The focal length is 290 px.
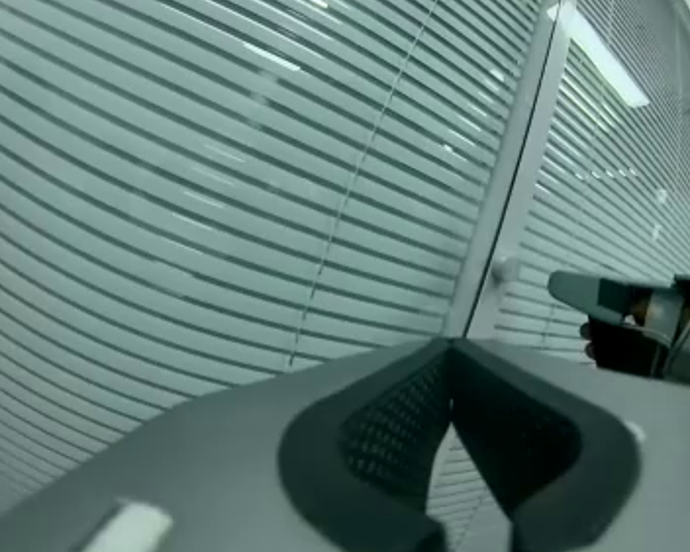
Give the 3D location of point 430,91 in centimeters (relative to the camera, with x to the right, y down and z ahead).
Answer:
(8.0, -19.5, 26.4)

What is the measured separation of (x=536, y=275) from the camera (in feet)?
1.129

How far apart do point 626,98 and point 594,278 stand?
50.5 cm

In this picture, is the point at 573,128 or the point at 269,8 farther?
the point at 573,128

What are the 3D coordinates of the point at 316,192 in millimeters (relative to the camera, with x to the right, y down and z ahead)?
(-28, -74, 271)

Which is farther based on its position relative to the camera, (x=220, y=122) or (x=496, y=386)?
(x=220, y=122)

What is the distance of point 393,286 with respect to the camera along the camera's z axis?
1.003 ft

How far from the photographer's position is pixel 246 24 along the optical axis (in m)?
0.219

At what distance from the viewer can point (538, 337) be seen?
36.4cm

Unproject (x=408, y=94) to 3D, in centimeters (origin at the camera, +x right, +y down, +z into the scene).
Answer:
(5.5, -18.4, 26.1)

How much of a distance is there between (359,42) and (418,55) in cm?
6.6

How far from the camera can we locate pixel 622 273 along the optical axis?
1.274ft

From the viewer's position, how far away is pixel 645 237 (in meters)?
0.390

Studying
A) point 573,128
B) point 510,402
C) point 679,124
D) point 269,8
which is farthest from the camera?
point 679,124

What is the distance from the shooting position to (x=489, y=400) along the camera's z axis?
0.083 m

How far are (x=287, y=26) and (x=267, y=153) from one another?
0.124 meters

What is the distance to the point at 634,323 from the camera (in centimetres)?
13.1

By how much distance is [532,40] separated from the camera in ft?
0.855

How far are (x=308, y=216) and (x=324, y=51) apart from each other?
158mm

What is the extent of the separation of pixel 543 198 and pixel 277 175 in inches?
12.95

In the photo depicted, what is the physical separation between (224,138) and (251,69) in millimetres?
66

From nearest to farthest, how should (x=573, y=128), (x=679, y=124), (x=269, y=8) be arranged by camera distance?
1. (x=269, y=8)
2. (x=573, y=128)
3. (x=679, y=124)

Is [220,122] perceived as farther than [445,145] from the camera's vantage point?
No
